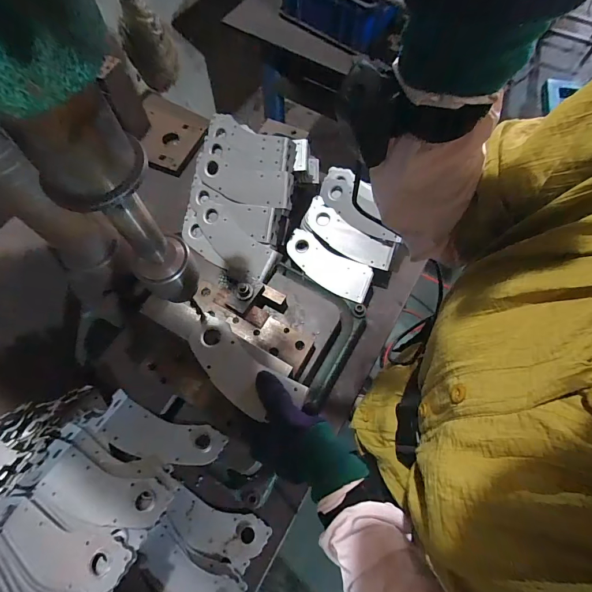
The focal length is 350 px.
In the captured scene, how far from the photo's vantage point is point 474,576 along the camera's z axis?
0.196 meters

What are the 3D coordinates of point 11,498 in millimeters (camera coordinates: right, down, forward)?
(-349, 248, 432)

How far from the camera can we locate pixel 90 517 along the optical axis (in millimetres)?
433

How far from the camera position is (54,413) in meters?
0.516

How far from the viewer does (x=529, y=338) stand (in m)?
0.219

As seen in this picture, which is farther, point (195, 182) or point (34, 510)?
point (195, 182)

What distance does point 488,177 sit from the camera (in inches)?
10.97

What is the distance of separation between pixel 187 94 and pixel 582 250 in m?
1.695

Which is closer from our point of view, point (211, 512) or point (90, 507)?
point (90, 507)

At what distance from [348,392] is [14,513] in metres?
0.484

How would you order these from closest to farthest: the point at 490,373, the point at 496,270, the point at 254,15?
the point at 490,373 < the point at 496,270 < the point at 254,15

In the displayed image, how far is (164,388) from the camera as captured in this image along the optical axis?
52.7 cm

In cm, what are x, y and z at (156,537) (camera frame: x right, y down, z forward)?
(-20.2, 35.0, 51.0)

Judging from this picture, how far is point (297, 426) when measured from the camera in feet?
1.279

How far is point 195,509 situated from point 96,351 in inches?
11.82

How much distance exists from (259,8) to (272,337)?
0.995m

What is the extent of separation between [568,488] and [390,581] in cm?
19.9

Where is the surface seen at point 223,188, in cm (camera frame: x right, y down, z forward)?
(-12.9, -19.2, 62.8)

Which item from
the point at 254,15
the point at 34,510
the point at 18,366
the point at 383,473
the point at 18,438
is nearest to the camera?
the point at 383,473

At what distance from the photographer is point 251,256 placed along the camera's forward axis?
2.002 feet

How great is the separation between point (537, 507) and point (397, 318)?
49.3 centimetres

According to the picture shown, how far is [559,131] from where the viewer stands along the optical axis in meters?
0.241

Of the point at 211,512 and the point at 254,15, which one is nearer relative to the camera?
the point at 211,512
